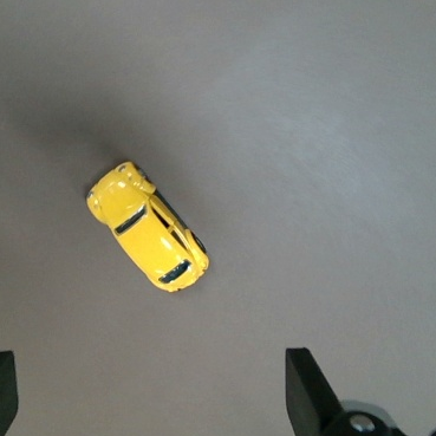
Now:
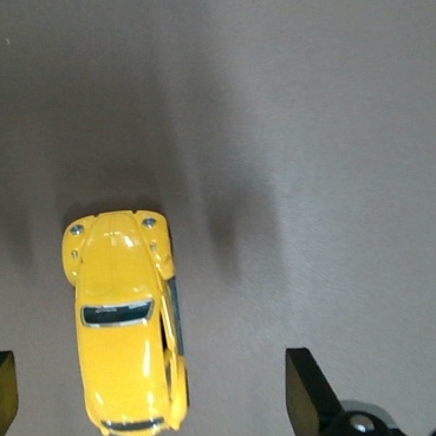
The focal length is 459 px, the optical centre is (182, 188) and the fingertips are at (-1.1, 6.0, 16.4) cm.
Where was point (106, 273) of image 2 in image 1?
[116, 205]
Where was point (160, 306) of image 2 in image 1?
[150, 205]
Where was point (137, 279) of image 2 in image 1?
[132, 199]
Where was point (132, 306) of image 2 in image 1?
[136, 213]
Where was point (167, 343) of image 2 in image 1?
[167, 223]
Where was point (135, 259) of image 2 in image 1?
[126, 191]
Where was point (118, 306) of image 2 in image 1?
[130, 217]
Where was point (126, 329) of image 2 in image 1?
[138, 225]
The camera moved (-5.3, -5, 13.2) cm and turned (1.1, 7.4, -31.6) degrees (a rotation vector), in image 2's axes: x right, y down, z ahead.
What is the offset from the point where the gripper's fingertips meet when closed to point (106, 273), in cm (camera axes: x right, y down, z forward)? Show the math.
Match in image 1: (116, 205)
Lens distortion: small
Without the rotation = (116, 205) rotated by (-1.1, -7.4, 31.6) degrees = (55, 160)
Disparity in y = 160 - 273 = -113 px
Pixels from centre = 160 - 188 = -28 px
Depth = (focal length * move down - pixels from centre * move ahead) / disparity = (459 * (-5) - (-28) * 13.2) / (-113) = (-2295 - (-369.6)) / (-113) = -1925.4 / (-113) = 17.0 cm
Right of the camera = (x - centre x) * depth / focal length = (106 - 182) * 17.0 / 459 = -2.8 cm
Down from the camera = (y - centre y) * depth / focal length = (273 - 188) * 17.0 / 459 = 3.1 cm
From the fingertips = (right, down, depth) - fingertips = (-2.8, 3.1, 17.0) - (-1.1, 6.0, 16.4) = (-1.7, -2.9, 0.6) cm
Between the fingers? no
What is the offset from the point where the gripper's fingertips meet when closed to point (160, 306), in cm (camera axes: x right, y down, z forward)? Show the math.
Match in image 1: (150, 205)
Lens distortion: small
Without the rotation = (150, 205) rotated by (-1.1, -7.4, 31.6) degrees = (86, 178)
Disparity in y = 178 - 306 = -128 px
Pixels from centre = 178 - 188 = -10 px
Depth = (focal length * move down - pixels from centre * move ahead) / disparity = (459 * (-5) - (-10) * 13.2) / (-128) = (-2295 - (-132)) / (-128) = -2163 / (-128) = 16.9 cm
Right of the camera = (x - centre x) * depth / focal length = (160 - 182) * 16.9 / 459 = -0.8 cm
Down from the camera = (y - centre y) * depth / focal length = (306 - 188) * 16.9 / 459 = 4.3 cm
From the fingertips = (right, down, depth) - fingertips = (-0.8, 4.3, 16.9) - (-1.1, 6.0, 16.4) = (0.3, -1.7, 0.5) cm
Between the fingers? maybe
